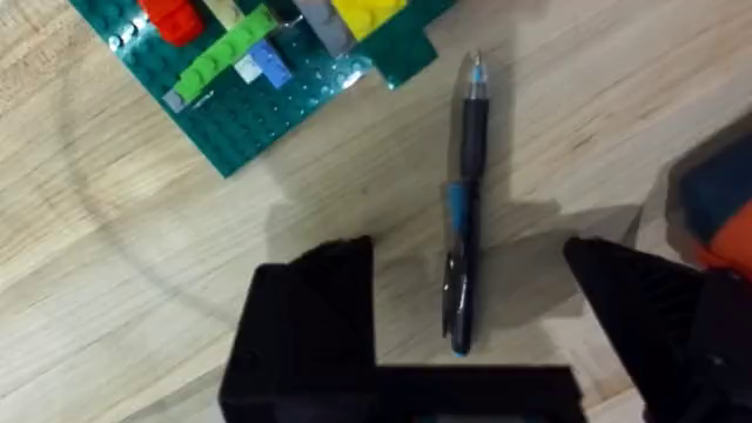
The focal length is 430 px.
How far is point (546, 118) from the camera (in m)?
0.19
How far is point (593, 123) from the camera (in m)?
0.19
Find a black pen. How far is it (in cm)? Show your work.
Pixel: (463, 194)
Edges: (454, 351), (474, 58)
Size in pixels = sqrt((474 - 454)**2 + (351 - 58)**2) = 294 px
Actual size ~ 14.0 cm
Distance from the camera = focal length * actual size / size in pixels = 430 * 14.0 / 294 = 20.5 cm
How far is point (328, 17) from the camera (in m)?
0.11
